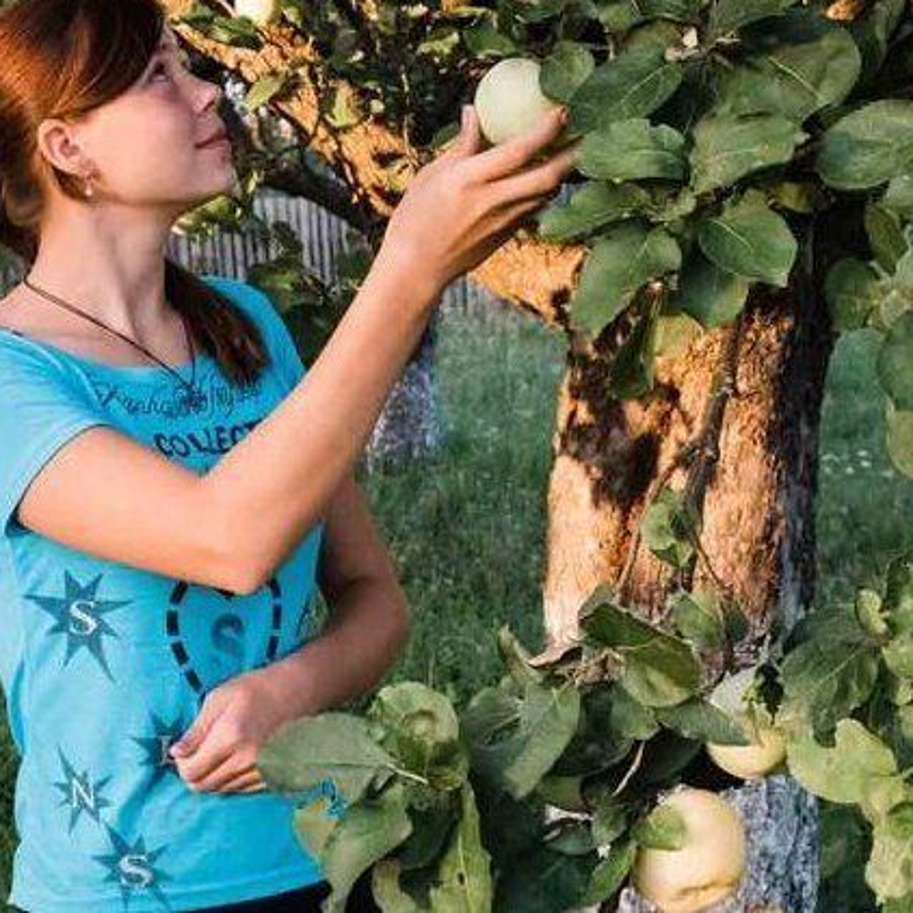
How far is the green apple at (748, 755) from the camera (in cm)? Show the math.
Endpoints: (707, 753), (786, 753)
Actual size ≈ 5.3 cm
Size in pixels = 786 − 707 = 79 px
Focal length ≈ 1950 px
Distance from the camera = focal length × actual size ÷ size in pixels = 1950 × 5.3 ÷ 79 = 130.8 cm
